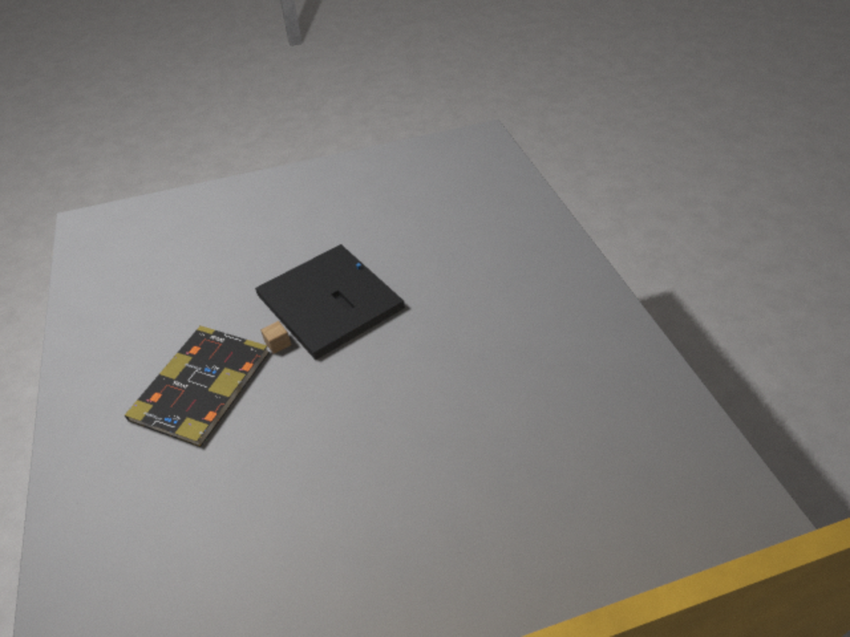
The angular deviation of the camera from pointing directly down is 43°.
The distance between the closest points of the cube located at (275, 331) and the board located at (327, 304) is 1.1 cm.
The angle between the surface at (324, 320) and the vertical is 90°.
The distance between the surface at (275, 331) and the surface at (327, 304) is 9.6 cm.
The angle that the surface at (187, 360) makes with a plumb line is 90°.
